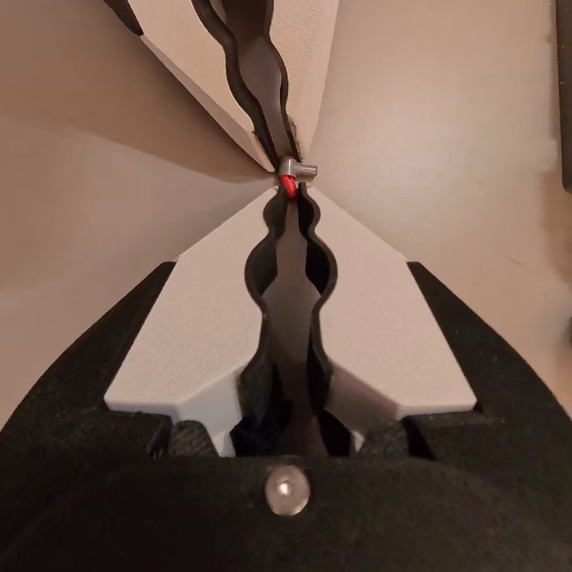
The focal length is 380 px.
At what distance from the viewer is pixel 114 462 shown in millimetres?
61

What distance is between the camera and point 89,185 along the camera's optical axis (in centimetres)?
14.8

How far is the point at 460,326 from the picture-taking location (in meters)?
0.080

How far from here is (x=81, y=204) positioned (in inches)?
5.82

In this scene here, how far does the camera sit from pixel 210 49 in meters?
0.109

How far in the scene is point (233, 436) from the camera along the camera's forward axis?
0.149 metres

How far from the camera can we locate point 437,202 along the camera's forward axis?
0.509ft

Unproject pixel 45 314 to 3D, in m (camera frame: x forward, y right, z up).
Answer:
(0.147, -0.089, -0.009)

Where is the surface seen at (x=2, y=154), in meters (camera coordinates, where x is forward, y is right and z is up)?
(0.146, -0.112, 0.053)

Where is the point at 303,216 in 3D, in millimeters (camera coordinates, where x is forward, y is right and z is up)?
(125, 6, 24)

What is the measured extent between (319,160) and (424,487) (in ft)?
0.414

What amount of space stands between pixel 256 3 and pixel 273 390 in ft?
0.537

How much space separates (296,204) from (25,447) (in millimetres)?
111

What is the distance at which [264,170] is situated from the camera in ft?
0.498

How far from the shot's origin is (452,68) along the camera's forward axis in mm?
156
